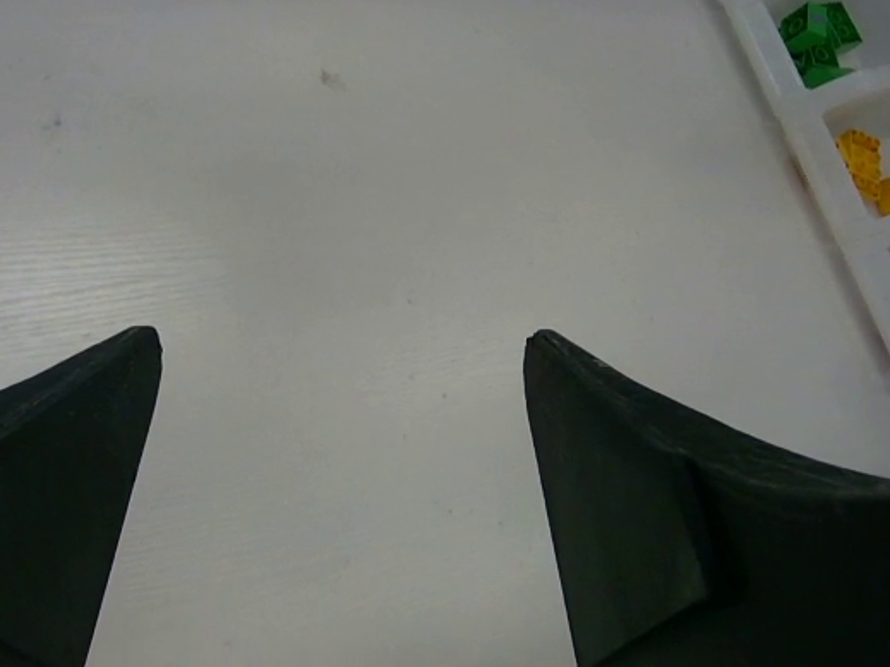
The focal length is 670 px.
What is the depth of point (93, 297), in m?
0.409
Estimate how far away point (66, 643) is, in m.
0.105
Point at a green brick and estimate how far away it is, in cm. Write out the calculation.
Position in the image: (805, 31)
Edge pixels: (781, 35), (828, 20)
Apparent size = sqrt((828 - 781)^2 + (35 - 20)^2) = 49 px
Actual size: about 4.5 cm
Distance from the camera = focal length * actual size / apparent size = 670 * 4.5 / 49 = 61.5 cm
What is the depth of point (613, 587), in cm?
9.5
